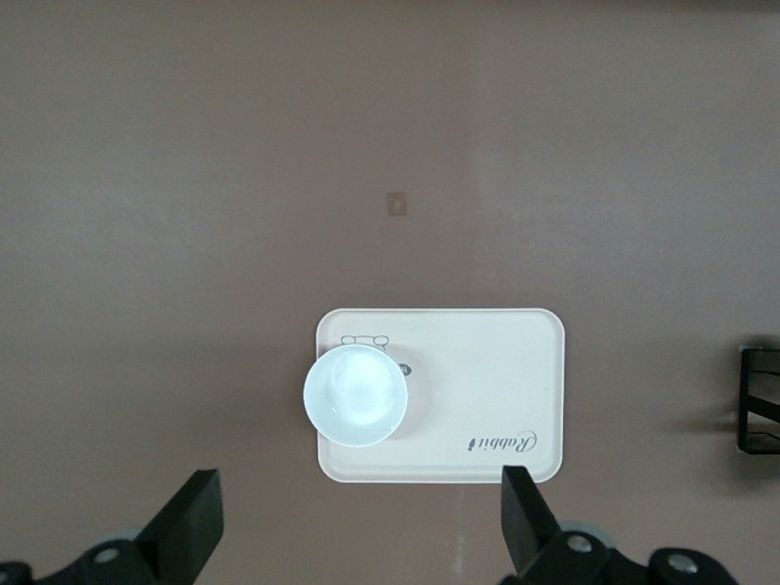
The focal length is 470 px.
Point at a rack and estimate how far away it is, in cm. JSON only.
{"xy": [758, 400], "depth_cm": 56.2}
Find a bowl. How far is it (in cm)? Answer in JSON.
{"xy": [354, 394], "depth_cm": 58.1}
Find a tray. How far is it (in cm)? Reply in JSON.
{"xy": [489, 378], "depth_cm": 59.2}
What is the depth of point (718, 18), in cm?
56.2
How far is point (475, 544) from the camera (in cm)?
60.5
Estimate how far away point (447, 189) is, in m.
0.582
